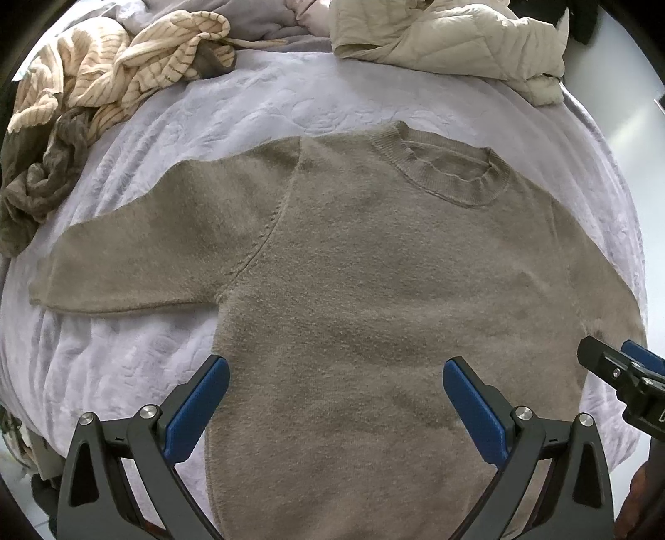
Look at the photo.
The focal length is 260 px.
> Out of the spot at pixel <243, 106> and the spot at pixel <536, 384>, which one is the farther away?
The spot at pixel <243, 106>
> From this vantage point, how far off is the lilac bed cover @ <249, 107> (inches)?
10.0 inches
